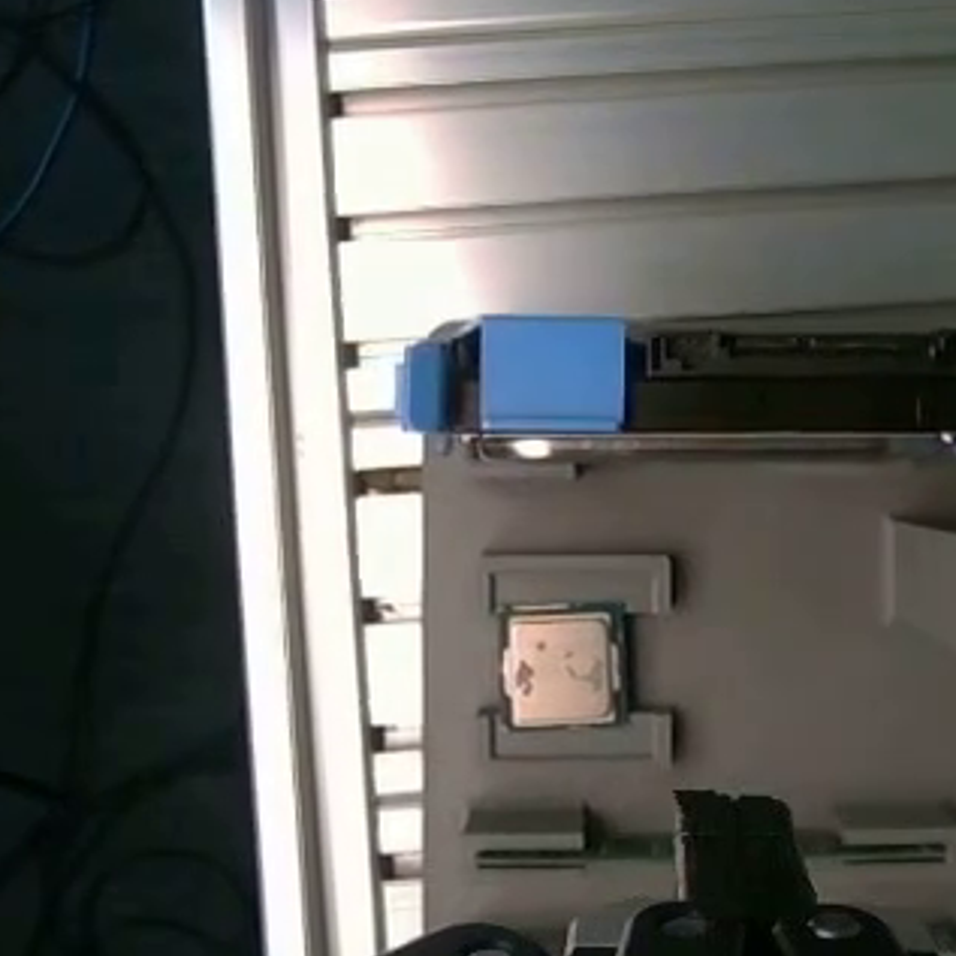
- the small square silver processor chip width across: 3.5 centimeters.
